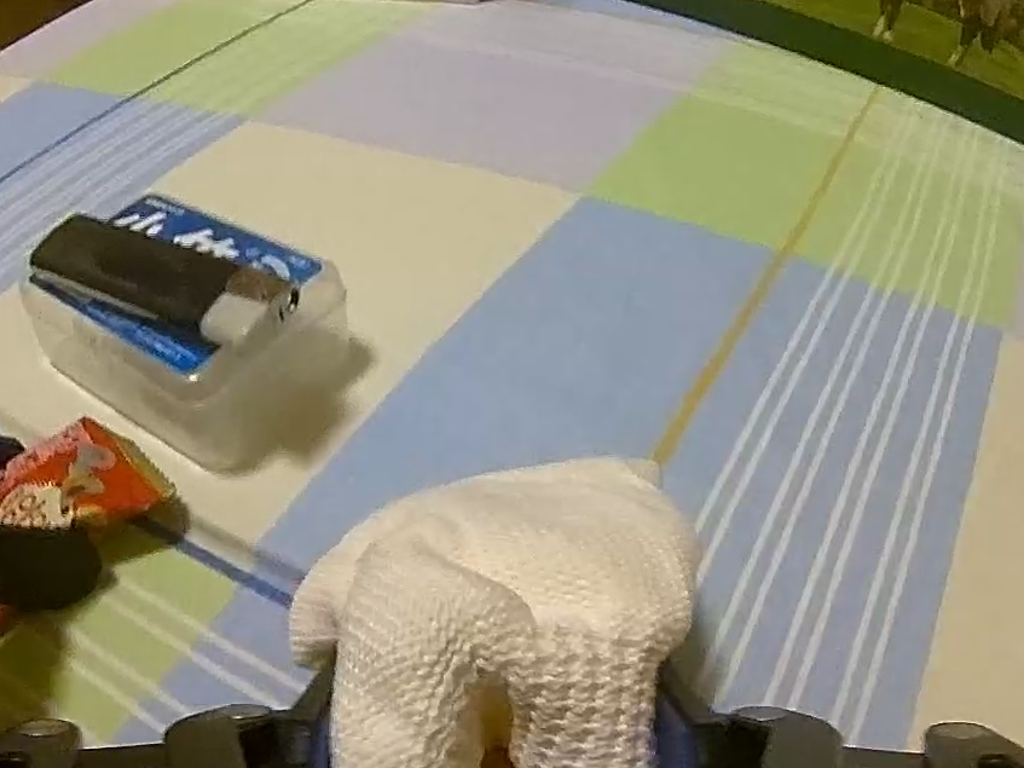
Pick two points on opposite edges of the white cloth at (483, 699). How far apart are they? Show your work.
Real size ≈ 4.3 cm
Endpoints: (330, 725), (661, 671)
Apparent size = √((661 − 330)² + (725 − 671)²) = 335 px
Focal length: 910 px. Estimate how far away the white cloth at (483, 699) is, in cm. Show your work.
Depth = focal length × real size / apparent size = 910 × 4.3 / 335 = 11.7 cm
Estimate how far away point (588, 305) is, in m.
0.25
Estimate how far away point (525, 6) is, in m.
0.41
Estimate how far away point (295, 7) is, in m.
0.42
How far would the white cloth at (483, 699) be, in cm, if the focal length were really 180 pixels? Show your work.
Depth = focal length × real size / apparent size = 180 × 4.3 / 335 = 2.3 cm
